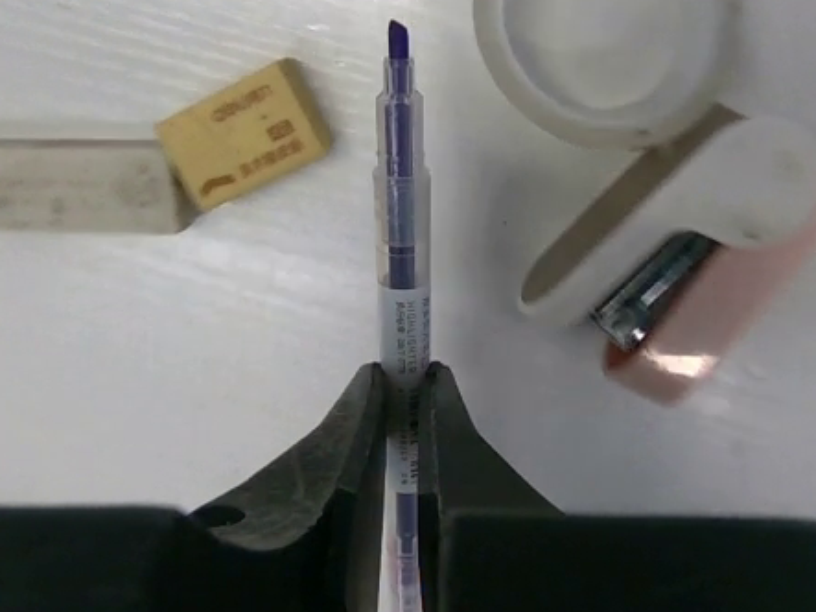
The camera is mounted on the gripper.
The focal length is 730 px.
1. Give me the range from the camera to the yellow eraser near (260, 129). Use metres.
0.155 metres
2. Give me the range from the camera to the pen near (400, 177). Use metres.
0.125 metres
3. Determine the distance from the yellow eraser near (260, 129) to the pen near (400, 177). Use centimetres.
4.6 centimetres
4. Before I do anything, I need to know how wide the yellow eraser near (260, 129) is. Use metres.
0.021 metres
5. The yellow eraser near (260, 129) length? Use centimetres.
3.4 centimetres
